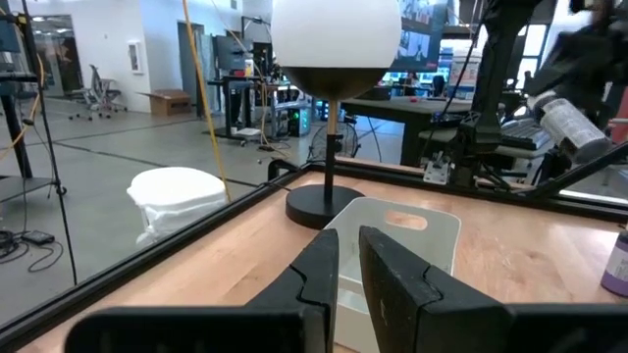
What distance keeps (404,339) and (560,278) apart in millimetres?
476

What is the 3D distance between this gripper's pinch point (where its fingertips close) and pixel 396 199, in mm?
578

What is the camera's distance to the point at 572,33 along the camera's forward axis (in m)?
0.352

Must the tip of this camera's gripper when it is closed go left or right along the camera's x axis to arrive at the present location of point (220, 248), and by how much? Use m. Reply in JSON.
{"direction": "left", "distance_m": 0.148}

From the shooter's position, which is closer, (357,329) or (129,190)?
(357,329)

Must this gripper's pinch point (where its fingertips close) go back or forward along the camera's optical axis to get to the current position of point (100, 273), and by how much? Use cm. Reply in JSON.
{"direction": "forward", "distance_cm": 24.9}

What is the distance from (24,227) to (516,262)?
2784mm

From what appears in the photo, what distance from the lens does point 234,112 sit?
4865 millimetres

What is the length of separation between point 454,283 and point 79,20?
7344mm

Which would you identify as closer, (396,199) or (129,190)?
(396,199)

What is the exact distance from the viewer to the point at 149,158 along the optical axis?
3.678m

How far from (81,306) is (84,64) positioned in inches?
277.24

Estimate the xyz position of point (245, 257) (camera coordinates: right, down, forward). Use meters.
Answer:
(-0.097, 0.106, 0.436)

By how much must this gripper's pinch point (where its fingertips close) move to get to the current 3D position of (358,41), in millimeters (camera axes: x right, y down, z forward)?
(46, -205, 315)

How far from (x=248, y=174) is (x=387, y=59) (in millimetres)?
2985

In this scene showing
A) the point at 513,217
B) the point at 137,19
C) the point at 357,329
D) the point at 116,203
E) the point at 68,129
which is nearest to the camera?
the point at 357,329

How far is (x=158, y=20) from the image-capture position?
18.463 feet

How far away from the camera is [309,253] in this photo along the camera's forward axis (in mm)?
82

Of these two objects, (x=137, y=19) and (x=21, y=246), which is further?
(x=137, y=19)

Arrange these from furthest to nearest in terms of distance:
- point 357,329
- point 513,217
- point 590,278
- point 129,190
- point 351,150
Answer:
point 351,150, point 129,190, point 513,217, point 590,278, point 357,329

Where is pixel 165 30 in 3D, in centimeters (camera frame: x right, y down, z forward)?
(-275.2, -272.4, 574.3)

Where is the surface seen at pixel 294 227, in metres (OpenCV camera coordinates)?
(-0.036, 0.078, 0.524)

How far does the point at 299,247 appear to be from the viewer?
0.467 meters

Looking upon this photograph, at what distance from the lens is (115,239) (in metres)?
2.007

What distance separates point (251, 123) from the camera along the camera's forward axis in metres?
5.084

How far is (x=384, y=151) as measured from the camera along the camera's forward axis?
3.289m

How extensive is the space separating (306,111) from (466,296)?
5057 millimetres
